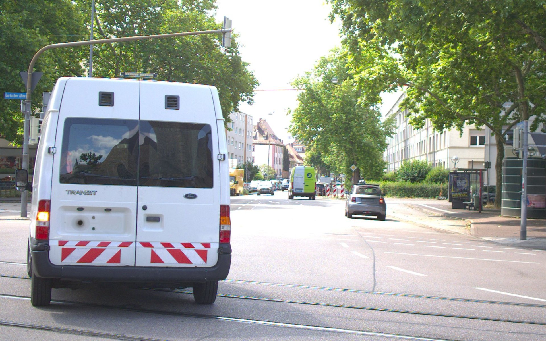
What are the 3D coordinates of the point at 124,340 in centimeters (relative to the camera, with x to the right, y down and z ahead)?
(-127, 148, 841)

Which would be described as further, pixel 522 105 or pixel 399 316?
pixel 522 105

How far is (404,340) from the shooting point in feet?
28.4

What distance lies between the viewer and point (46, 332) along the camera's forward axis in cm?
869

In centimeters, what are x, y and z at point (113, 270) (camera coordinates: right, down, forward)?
(-147, 96, 912)

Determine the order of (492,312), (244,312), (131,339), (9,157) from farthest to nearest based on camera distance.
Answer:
(9,157)
(492,312)
(244,312)
(131,339)

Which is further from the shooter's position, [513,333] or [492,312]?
[492,312]

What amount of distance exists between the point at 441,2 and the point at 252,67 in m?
36.9

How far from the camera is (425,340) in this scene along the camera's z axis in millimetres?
8637

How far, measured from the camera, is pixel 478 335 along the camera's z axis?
8.89 metres

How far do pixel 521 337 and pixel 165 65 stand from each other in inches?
2860

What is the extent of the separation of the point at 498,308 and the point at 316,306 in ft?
6.64

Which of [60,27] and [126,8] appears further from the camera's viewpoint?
[126,8]

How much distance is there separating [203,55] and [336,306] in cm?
6051

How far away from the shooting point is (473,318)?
33.2 feet

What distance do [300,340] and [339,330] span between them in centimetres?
80

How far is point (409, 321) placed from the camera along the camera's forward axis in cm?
977

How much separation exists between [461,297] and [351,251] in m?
6.95

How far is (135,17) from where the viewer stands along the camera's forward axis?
2773 inches

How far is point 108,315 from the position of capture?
9.44 meters

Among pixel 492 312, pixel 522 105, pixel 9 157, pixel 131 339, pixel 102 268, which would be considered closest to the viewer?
pixel 131 339

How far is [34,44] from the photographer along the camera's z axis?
46418mm

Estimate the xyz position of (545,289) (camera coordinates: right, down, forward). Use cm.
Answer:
(369, 165, 1312)
